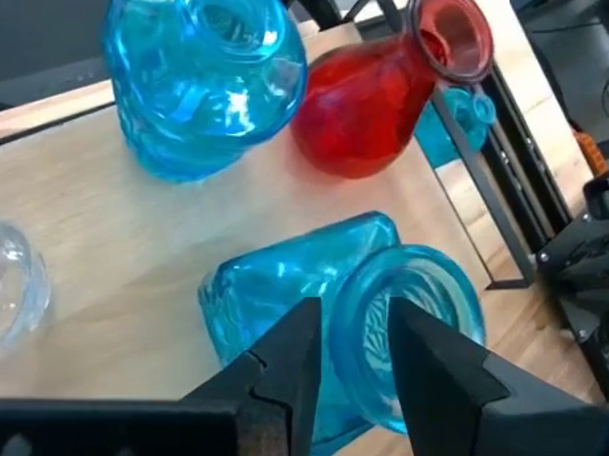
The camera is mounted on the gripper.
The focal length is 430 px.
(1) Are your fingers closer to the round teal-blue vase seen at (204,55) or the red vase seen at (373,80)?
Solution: The round teal-blue vase
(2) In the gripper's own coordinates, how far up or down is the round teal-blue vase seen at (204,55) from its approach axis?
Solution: 65 mm up
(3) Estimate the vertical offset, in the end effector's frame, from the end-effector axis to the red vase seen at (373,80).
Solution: 58 mm up
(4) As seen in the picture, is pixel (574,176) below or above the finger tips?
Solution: Above
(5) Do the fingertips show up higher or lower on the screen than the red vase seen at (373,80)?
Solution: Lower
